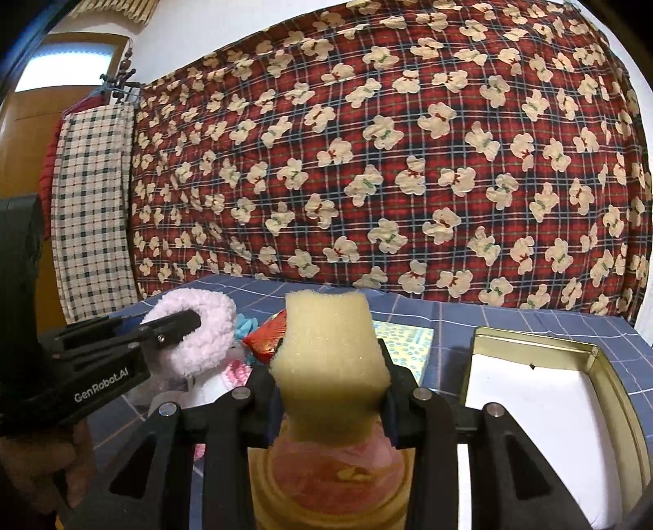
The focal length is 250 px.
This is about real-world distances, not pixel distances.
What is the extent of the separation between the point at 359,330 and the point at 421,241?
1.342 feet

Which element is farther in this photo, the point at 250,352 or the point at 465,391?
the point at 250,352

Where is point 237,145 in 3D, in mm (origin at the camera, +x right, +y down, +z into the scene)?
(-225, -332, 522)

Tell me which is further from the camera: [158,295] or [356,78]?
[158,295]

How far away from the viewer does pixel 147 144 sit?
0.684 meters

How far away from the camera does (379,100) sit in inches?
15.33

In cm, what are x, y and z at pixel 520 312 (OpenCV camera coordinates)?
(38.8, 6.4, 39.9)

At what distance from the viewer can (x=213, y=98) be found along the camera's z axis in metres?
0.534

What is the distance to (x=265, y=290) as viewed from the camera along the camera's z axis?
0.555 metres

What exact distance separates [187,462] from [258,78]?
71.8cm

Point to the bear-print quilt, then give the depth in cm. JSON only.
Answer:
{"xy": [408, 163], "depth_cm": 41.3}

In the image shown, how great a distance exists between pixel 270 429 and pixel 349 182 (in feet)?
1.525

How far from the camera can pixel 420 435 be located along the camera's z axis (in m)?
0.062

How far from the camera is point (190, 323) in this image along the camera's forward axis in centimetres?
14.8

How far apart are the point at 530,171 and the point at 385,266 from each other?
37.1 cm

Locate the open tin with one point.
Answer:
(604, 366)

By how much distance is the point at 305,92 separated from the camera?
1.475 ft

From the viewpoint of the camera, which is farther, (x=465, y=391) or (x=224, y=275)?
(x=224, y=275)

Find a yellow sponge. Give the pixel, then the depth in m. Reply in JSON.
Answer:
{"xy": [330, 346], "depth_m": 0.090}

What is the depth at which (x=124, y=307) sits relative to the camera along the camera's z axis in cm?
79.0
